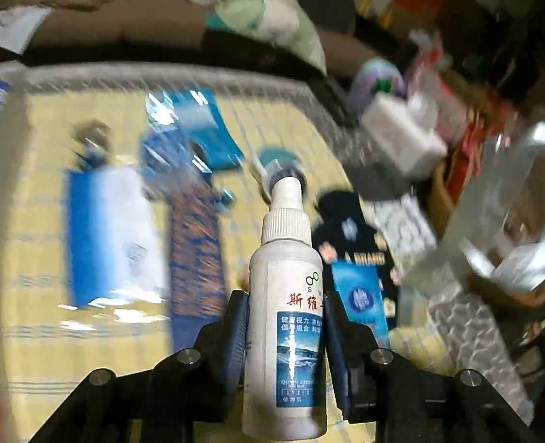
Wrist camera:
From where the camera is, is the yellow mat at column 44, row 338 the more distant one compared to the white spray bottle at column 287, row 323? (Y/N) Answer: Y
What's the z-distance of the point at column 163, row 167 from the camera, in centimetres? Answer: 29.3 cm
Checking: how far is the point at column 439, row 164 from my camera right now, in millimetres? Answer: 500 mm
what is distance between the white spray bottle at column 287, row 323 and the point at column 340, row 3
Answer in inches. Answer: 65.6 in
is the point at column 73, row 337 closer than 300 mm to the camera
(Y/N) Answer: Y
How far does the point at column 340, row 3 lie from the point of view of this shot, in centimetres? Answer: 123.4 cm
